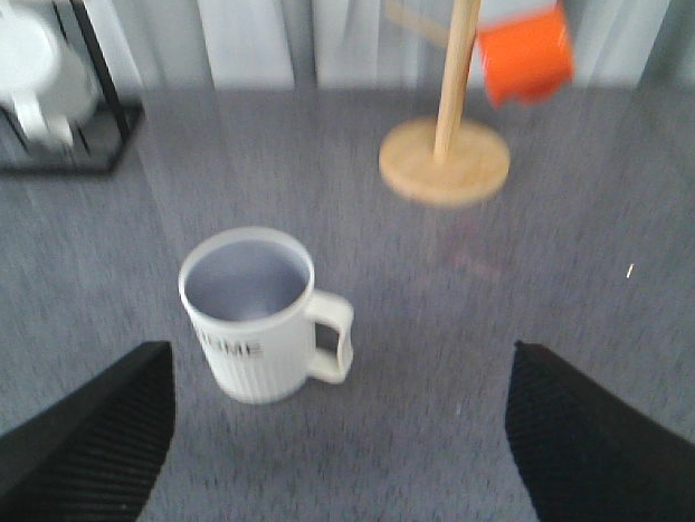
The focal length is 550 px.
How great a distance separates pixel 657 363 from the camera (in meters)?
0.411

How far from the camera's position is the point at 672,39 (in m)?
0.669

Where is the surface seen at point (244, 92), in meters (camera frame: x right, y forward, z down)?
(-0.128, 0.680, -0.210)

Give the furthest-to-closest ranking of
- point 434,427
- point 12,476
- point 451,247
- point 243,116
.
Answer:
point 243,116, point 451,247, point 434,427, point 12,476

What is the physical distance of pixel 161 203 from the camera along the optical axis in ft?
1.757

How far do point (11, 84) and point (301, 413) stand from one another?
358mm

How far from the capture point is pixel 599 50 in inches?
25.86

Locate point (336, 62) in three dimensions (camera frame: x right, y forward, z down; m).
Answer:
(-0.013, 0.681, -0.247)

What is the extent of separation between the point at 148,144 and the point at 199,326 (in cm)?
34.4

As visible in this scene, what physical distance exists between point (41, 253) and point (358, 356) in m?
0.298

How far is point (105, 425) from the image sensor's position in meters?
0.087

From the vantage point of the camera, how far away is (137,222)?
51.7 cm

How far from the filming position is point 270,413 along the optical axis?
0.387m

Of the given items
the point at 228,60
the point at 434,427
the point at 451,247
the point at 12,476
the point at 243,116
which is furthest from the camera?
the point at 228,60

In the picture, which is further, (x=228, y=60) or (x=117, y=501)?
(x=228, y=60)

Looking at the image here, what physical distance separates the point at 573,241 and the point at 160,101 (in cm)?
49.5

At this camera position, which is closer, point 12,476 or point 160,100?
point 12,476

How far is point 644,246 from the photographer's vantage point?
0.491 m

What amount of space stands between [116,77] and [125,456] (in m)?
0.702

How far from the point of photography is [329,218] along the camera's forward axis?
51.9 cm

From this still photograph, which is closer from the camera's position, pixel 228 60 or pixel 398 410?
pixel 398 410

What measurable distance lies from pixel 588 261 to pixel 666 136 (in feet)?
0.748

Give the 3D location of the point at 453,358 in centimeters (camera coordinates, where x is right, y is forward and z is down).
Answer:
(7.9, 41.6, 7.3)
